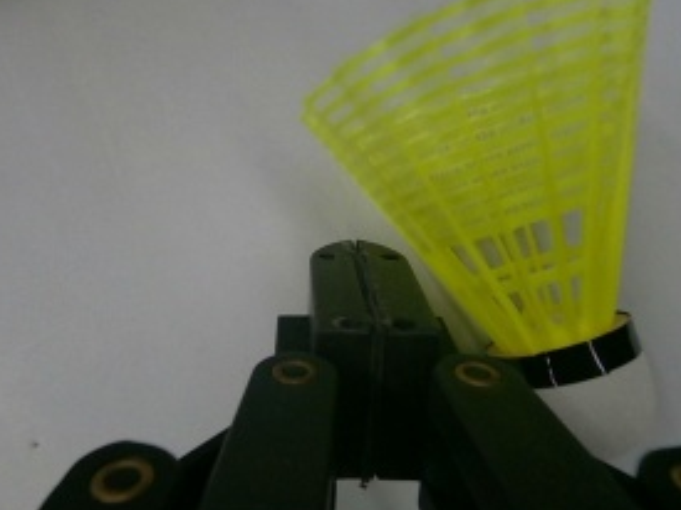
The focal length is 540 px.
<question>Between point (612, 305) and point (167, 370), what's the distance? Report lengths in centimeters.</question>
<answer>8.9 cm</answer>
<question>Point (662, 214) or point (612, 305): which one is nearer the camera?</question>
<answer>point (612, 305)</answer>
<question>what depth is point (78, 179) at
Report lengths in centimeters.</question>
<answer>13.0 cm</answer>
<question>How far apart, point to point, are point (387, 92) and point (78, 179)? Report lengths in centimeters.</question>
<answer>7.9 cm</answer>
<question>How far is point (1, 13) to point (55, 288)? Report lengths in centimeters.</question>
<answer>8.6 cm</answer>
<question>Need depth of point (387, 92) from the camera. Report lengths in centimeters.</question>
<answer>11.9 cm</answer>
